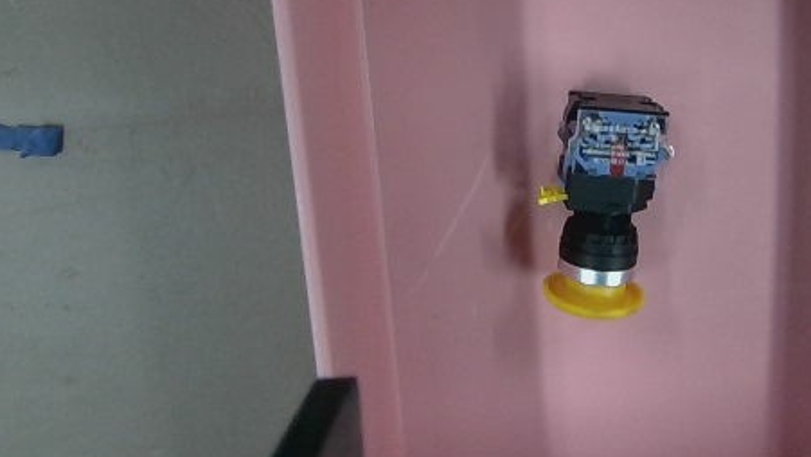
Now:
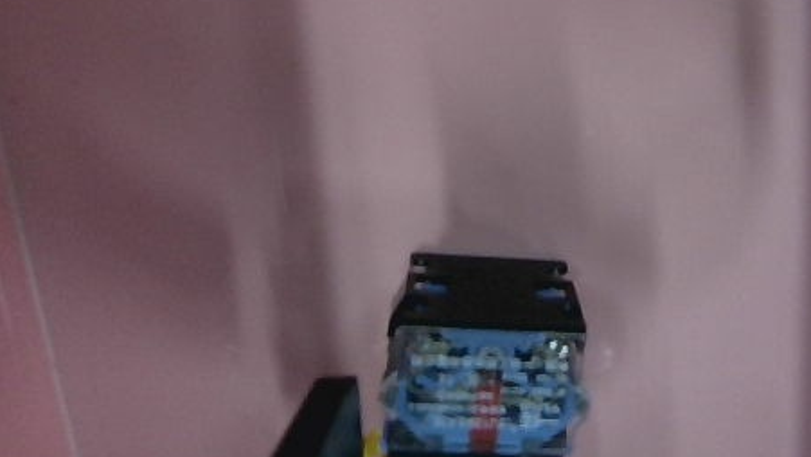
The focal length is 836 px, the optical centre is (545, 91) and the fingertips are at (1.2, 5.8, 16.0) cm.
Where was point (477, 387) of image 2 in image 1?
[615, 142]
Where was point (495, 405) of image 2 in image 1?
[624, 152]
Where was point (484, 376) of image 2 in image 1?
[619, 136]
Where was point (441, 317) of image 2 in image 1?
[598, 106]
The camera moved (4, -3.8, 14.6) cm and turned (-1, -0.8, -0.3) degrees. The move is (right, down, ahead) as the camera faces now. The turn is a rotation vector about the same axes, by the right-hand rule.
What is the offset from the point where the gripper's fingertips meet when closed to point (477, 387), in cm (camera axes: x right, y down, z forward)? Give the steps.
Match in image 1: (615, 142)
Lens distortion: small
With the camera's turn undone = (615, 142) rotated by (1, 0.8, 0.3) degrees = (626, 128)
Shift in y = 128 - 387 = -259 px
Pixels from centre = 128 - 91 = 37 px
Depth = (focal length · move down - pixels from centre · move ahead) / shift = (836 · (-3.8) - 37 · 14.6) / (-259) = (-3176.8 - 540.2) / (-259) = -3717 / (-259) = 14.4 cm
Right of the camera = (x - centre x) · depth / focal length = (477 - 545) · 14.4 / 836 = -1.2 cm
Down from the camera = (y - centre y) · depth / focal length = (387 - 91) · 14.4 / 836 = 5.1 cm
Offset = (right, down, depth) - fingertips = (-1.2, 5.1, 14.4) - (1.2, 5.8, 16.0) = (-2.4, -0.7, -1.6) cm
Between the fingers? maybe
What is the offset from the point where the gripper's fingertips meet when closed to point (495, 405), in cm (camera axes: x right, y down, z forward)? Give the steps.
Match in image 1: (624, 152)
Lens distortion: small
With the camera's turn undone = (624, 152) rotated by (1, 0.8, 0.3) degrees = (635, 138)
Shift in y = 138 - 405 = -267 px
Pixels from centre = 138 - 91 = 47 px
Depth = (focal length · move down - pixels from centre · move ahead) / shift = (836 · (-3.8) - 47 · 14.6) / (-267) = (-3176.8 - 686.2) / (-267) = -3863 / (-267) = 14.5 cm
Right of the camera = (x - centre x) · depth / focal length = (495 - 545) · 14.5 / 836 = -0.9 cm
Down from the camera = (y - centre y) · depth / focal length = (405 - 91) · 14.5 / 836 = 5.4 cm
Offset = (right, down, depth) - fingertips = (-0.9, 5.4, 14.5) - (1.2, 5.8, 16.0) = (-2.1, -0.4, -1.5) cm
Between the fingers? maybe
